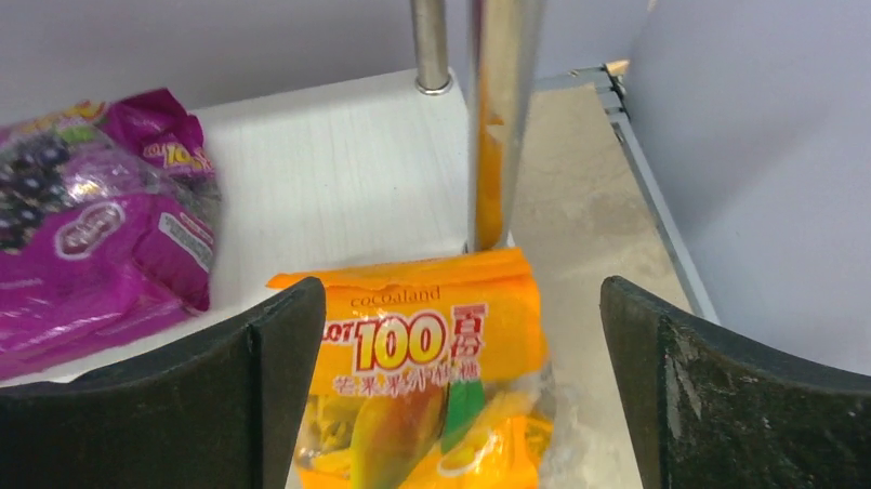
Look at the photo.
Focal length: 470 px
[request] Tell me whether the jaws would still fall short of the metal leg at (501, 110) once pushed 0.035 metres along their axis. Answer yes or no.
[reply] Yes
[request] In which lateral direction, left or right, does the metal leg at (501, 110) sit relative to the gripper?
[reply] right
